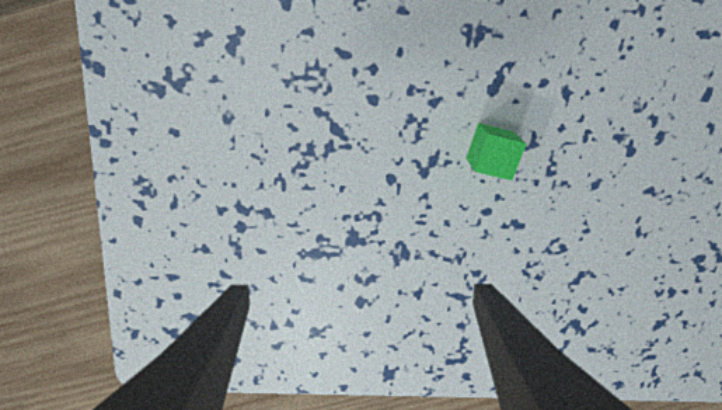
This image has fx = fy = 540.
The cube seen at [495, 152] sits 0.330 m from the camera.
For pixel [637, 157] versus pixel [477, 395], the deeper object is pixel [477, 395].
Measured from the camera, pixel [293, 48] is 0.323 m away.
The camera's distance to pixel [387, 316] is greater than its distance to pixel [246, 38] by 0.088 m.
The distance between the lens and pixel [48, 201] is 0.360 m.
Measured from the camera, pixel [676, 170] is 0.368 m away.
